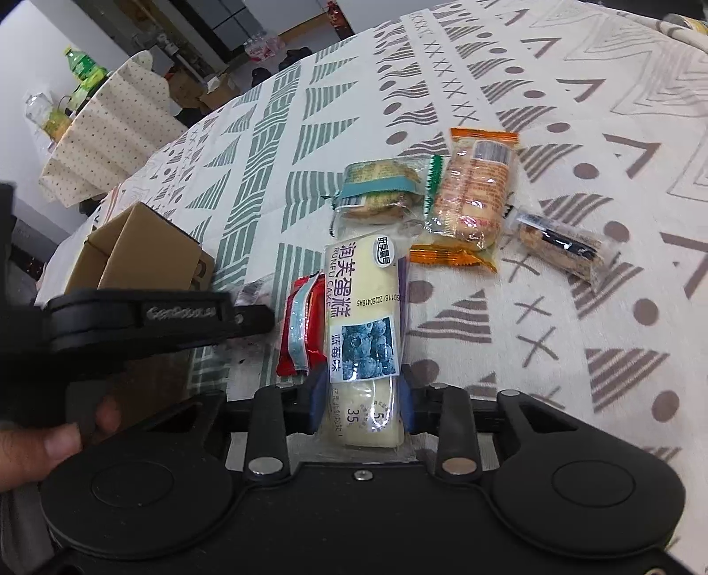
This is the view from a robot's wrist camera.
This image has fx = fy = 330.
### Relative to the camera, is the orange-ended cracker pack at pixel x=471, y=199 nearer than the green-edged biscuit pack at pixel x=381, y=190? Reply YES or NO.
YES

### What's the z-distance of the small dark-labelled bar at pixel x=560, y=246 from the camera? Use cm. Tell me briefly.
About 13.9 centimeters from the camera.

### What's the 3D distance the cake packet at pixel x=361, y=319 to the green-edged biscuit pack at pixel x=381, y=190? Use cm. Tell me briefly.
Best guess: 9.8 centimeters.

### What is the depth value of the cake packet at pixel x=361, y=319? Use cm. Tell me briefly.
Roughly 14.7 centimeters from the viewpoint.

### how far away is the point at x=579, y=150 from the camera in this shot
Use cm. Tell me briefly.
About 16.7 centimeters from the camera.

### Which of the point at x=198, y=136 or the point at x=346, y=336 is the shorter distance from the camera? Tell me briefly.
The point at x=346, y=336, by the look of it.

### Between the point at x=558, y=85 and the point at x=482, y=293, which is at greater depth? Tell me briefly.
The point at x=558, y=85 is deeper.

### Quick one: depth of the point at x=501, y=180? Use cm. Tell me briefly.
It's roughly 17.2 centimeters from the lens.

